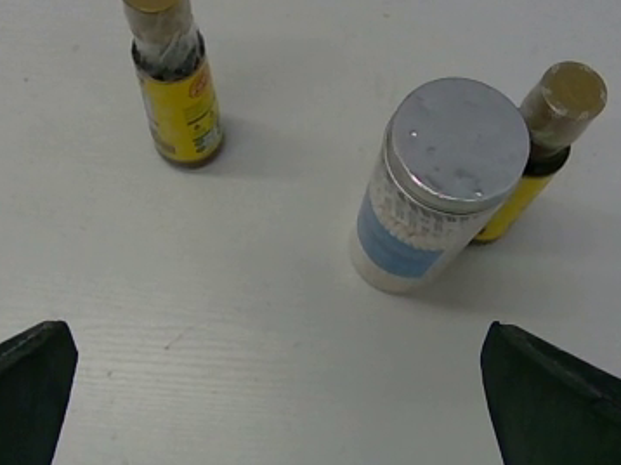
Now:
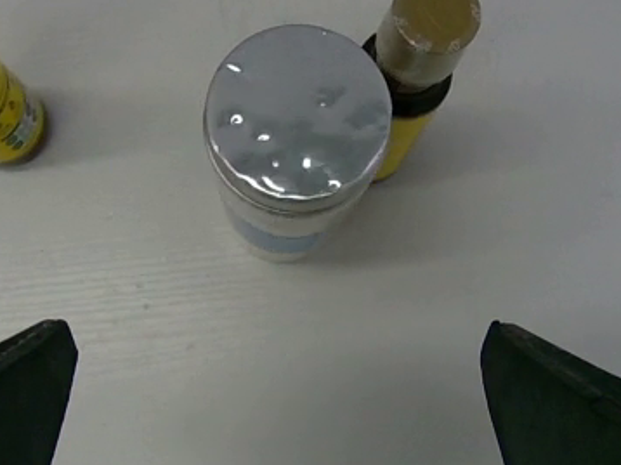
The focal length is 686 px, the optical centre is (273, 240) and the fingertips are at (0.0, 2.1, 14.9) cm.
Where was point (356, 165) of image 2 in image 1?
[495, 186]
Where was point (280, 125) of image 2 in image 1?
[443, 145]
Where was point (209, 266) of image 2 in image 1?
[326, 282]
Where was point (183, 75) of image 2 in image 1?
[338, 128]
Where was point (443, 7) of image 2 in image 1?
[579, 87]
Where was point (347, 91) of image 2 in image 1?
[498, 133]
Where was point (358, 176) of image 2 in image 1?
[495, 192]
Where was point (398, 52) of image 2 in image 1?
[539, 115]
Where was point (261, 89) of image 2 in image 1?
[435, 117]
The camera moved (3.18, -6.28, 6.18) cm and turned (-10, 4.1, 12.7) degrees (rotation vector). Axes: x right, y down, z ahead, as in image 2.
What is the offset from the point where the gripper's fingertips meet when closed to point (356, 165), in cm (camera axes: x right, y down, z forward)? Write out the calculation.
Match in image 1: (495, 186)
Lens distortion: small
Corrected for the turn = (495, 186) rotated by (10, -4.1, -12.7) degrees = (418, 22)
Parallax in y = 22 − 165 = -143 px
Pixels from centre = 22 − 240 = -218 px
Depth = (focal length × move down − pixels from centre × move ahead) ÷ parallax = (686 × (-6.28) − (-218) × 6.18) ÷ (-143) = (-4308.08 − (-1347.24)) ÷ (-143) = -2960.84 ÷ (-143) = 20.7 cm
Right of the camera = (x − centre x) × depth ÷ focal length = (356 − 273) × 20.7 ÷ 686 = 2.5 cm
Down from the camera = (y − centre y) × depth ÷ focal length = (165 − 240) × 20.7 ÷ 686 = -2.3 cm
Offset = (right, down, depth) − fingertips = (2.5, -2.3, 20.7) − (0.0, 2.1, 14.9) = (2.5, -4.4, 5.8) cm
Between the fingers? no
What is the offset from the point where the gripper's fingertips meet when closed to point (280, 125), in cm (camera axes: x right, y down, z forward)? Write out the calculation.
Match in image 1: (443, 145)
Lens distortion: small
Corrected for the turn = (443, 145) rotated by (10, -4.1, -12.7) degrees = (359, -10)
Parallax in y = -10 − 125 = -135 px
Pixels from centre = -10 − 240 = -250 px
Depth = (focal length × move down − pixels from centre × move ahead) ÷ parallax = (686 × (-6.28) − (-250) × 6.18) ÷ (-135) = (-4308.08 − (-1545)) ÷ (-135) = -2763.08 ÷ (-135) = 20.5 cm
Right of the camera = (x − centre x) × depth ÷ focal length = (280 − 273) × 20.5 ÷ 686 = 0.2 cm
Down from the camera = (y − centre y) × depth ÷ focal length = (125 − 240) × 20.5 ÷ 686 = -3.4 cm
Offset = (right, down, depth) − fingertips = (0.2, -3.4, 20.5) − (0.0, 2.1, 14.9) = (0.2, -5.5, 5.6) cm
Between the fingers? no
